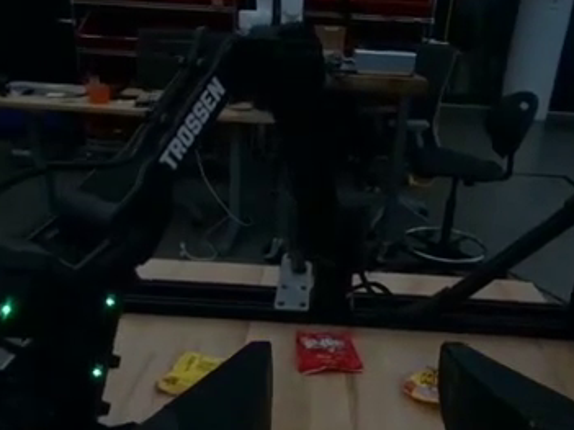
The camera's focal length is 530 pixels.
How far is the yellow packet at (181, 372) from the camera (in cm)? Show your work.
Physical size ~ 6.9 cm
Edge pixels: (160, 389), (205, 356)
Apparent size = sqrt((205 - 160)**2 + (389 - 356)**2) = 56 px
Depth = focal length * physical size / apparent size = 530 * 6.9 / 56 = 65.3 cm
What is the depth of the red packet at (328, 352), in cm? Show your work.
Physical size ~ 7.8 cm
Edge pixels: (296, 352), (355, 352)
Apparent size = 355 - 296 = 59 px
Depth = focal length * physical size / apparent size = 530 * 7.8 / 59 = 70.1 cm
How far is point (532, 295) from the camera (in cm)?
87.4
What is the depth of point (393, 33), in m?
4.290
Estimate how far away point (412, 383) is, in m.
0.647
